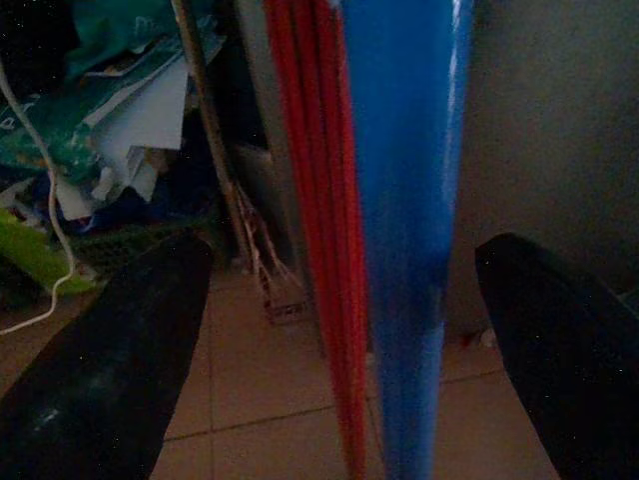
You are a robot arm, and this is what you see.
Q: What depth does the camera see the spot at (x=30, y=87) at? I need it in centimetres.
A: 50.6 cm.
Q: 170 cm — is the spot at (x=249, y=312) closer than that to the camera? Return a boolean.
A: True
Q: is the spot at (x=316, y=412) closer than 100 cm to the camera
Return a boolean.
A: True
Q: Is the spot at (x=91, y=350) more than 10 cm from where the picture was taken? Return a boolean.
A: False
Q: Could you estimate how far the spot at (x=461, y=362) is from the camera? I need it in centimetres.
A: 75.3 cm.
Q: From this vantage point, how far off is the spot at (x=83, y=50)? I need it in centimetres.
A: 51.2 cm.
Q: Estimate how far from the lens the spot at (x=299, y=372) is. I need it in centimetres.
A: 77.8 cm.
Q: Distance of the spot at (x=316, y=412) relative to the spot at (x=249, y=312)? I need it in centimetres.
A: 25.2 cm.
